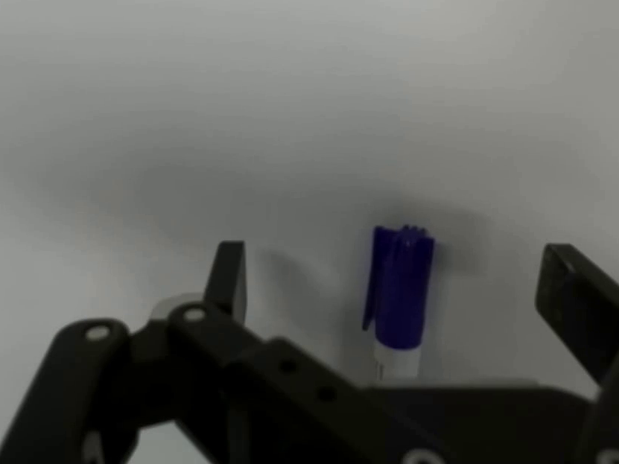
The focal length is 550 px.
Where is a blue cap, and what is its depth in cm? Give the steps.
Pixel: (404, 246)
Endpoints: (390, 347), (405, 226)
Apparent span = sqrt((405 - 390)**2 + (347 - 226)**2) = 122 px
Physical span ~ 3.9 cm
Depth = focal length * physical span / apparent span = 550 * 3.9 / 122 = 17.6 cm
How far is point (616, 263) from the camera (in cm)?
17.2
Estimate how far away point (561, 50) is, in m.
0.154
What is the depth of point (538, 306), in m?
0.161
